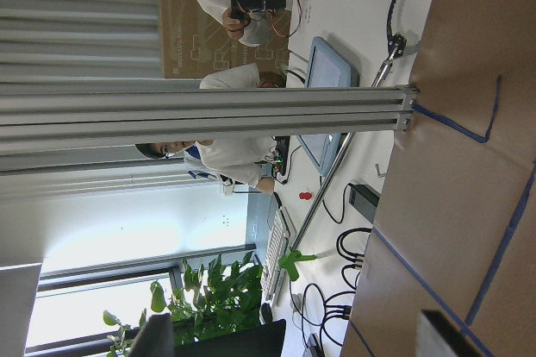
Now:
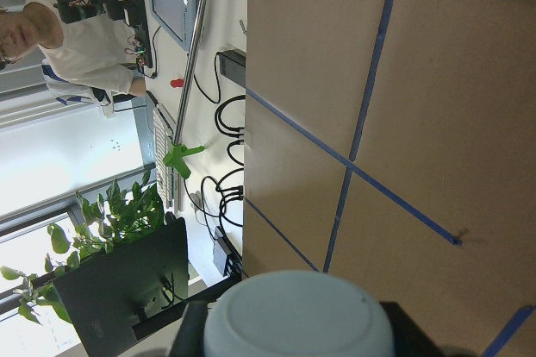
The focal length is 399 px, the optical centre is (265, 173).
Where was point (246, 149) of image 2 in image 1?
[361, 277]
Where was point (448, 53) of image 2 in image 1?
out of view
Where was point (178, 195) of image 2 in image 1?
[280, 291]
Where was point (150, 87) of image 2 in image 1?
[277, 190]
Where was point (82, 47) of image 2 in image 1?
[228, 145]
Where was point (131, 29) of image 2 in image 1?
[274, 142]
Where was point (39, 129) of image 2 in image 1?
[167, 195]
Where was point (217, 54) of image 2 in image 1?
[348, 185]
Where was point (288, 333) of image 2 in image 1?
out of view
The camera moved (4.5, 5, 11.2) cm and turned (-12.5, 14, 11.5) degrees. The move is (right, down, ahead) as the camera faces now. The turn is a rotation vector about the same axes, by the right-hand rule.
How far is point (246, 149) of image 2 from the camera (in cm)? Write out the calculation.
Same point in image 1: (361, 277)
Lens distortion: small
Corrected for the turn = (361, 277) rotated by (12.5, -14, -11.5) degrees = (270, 176)
Parallax in y = 176 - 149 = 27 px
Pixels from centre = 176 - 173 = 3 px
Depth = (focal length * move down - pixels from centre * move ahead) / parallax = (399 * 5 - 3 * 11.2) / 27 = (1995 - 33.6) / 27 = 1961.4 / 27 = 72.6 cm
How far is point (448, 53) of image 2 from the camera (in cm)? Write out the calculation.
Same point in image 1: out of view, so can't triangulate
Estimated depth: about 35.6 cm
